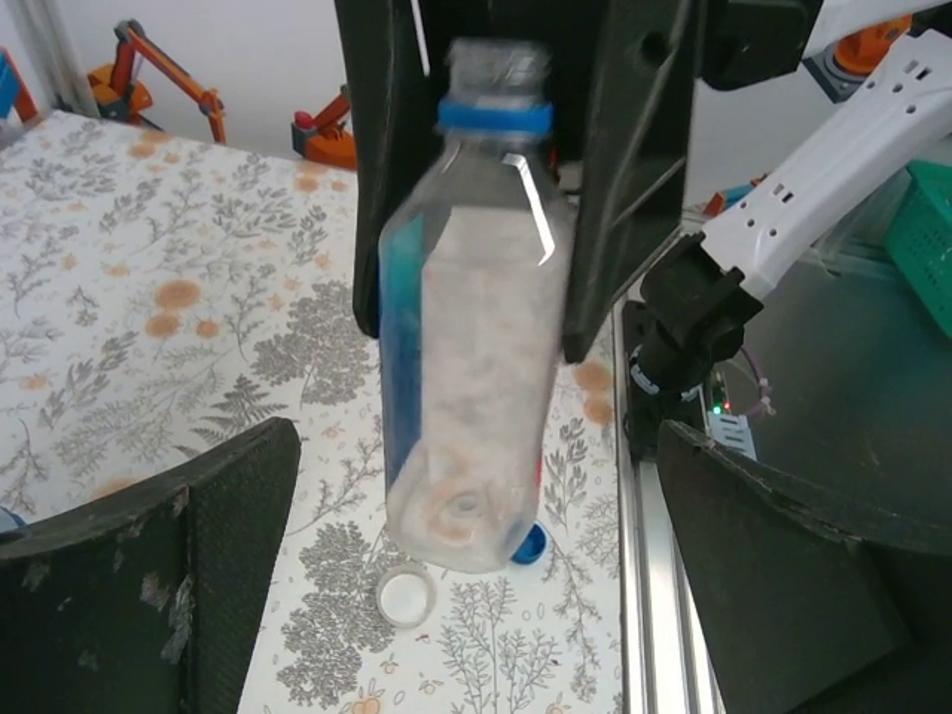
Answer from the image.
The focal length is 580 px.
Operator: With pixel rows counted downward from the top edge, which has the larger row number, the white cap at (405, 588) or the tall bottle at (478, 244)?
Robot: the white cap
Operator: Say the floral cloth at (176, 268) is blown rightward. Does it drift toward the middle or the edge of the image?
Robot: the middle
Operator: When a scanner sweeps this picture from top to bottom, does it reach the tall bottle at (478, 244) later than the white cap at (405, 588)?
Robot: no
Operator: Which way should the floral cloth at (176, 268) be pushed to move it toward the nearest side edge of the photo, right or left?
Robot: left
